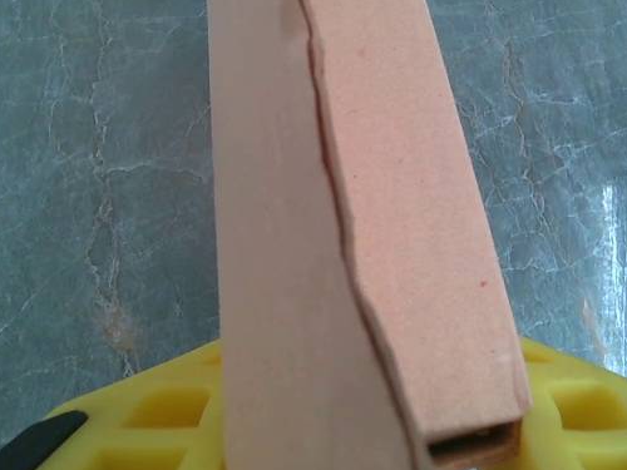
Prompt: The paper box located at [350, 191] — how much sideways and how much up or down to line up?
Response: 0.3 cm to the left, 4.3 cm up

